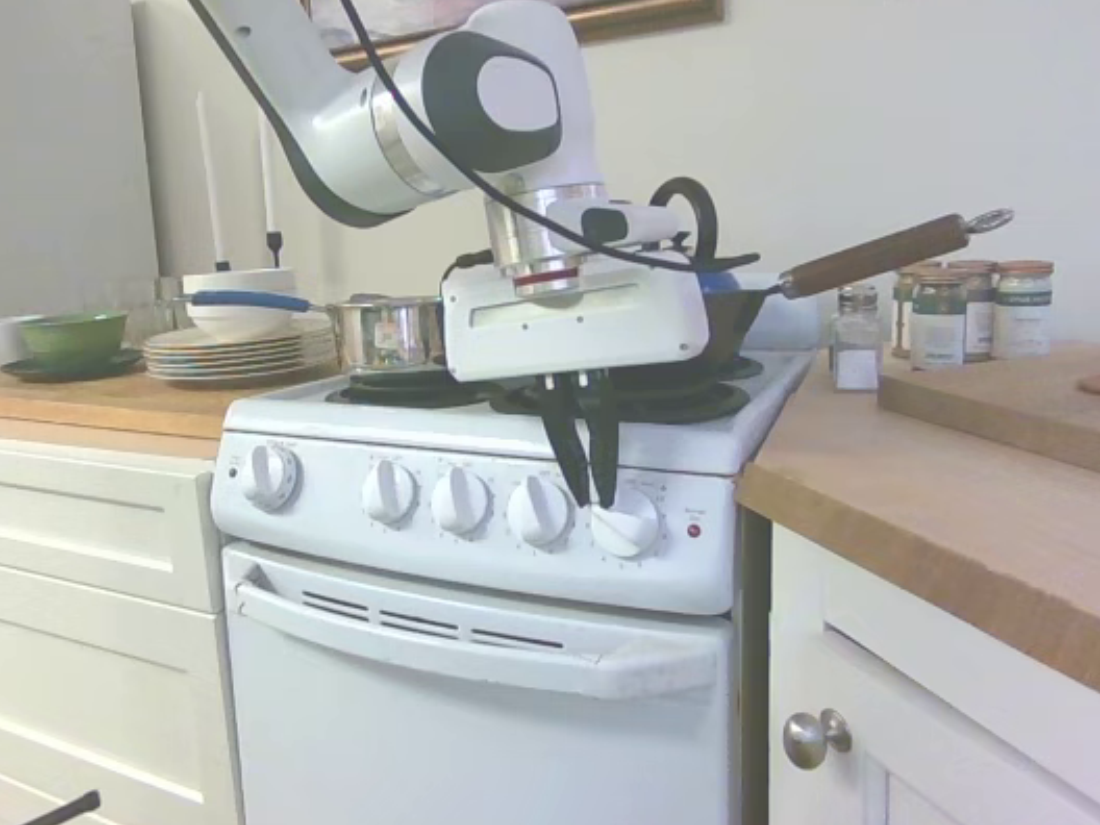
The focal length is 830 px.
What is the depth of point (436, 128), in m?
0.469
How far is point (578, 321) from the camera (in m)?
0.564
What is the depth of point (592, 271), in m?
0.544
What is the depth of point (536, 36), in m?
0.536
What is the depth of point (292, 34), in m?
0.526
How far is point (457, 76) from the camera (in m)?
0.466
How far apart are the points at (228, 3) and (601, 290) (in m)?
0.292
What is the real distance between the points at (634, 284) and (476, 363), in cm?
14.1
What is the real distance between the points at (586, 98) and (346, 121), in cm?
16.3
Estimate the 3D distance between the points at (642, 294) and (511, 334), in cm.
10.6
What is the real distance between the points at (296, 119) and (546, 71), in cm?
16.4
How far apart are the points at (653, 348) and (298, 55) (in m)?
0.296
